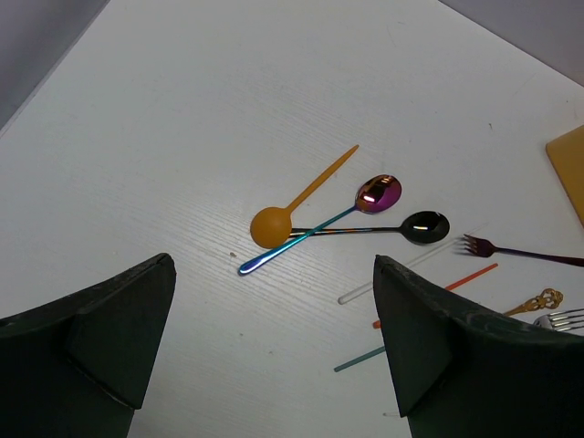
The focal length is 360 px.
The spot at (253, 249) appears at a camera distance of 0.375 m.
The depth of the spot at (160, 69) is 0.402 m.
The actual distance between the spot at (253, 249) and the spot at (421, 232) is close to 0.195 m.
Ranking the spot at (198, 392) and the spot at (203, 107) by depth, the farther comes out as the spot at (203, 107).
The camera sees the spot at (421, 232) at a depth of 0.412 m.
A string stretched from the spot at (244, 205) to the spot at (160, 69) would measure 0.183 m.
The camera's distance to the spot at (244, 205) comes out to 0.385 m.
